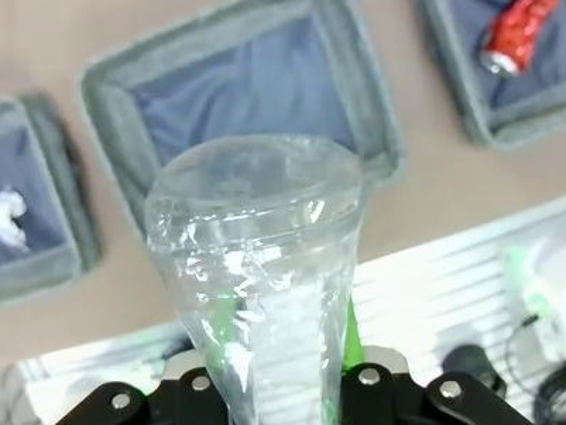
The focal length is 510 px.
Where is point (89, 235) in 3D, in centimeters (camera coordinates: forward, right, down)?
(56.7, -22.2, 2.7)

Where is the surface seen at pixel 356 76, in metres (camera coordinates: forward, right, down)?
(0.540, 0.080, -0.145)

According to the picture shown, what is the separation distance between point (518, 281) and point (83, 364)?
28.25 inches

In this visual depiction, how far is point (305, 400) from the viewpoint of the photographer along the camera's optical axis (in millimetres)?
105

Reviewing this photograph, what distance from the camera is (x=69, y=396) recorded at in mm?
778

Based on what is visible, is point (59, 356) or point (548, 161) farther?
point (59, 356)

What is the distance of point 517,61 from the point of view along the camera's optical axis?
492mm

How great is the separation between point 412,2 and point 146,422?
1.769 ft

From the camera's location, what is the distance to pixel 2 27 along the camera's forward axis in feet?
1.77

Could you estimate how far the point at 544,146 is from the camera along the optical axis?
1.862ft

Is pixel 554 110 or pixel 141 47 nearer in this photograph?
pixel 141 47

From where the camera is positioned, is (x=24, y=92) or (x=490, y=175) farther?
(x=490, y=175)

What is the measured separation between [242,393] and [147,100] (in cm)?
49.9

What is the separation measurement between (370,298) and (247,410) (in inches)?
26.99

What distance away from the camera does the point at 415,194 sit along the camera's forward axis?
0.58 m

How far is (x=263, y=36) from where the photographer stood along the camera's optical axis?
0.54 meters

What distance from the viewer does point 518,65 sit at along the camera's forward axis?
49.4 centimetres
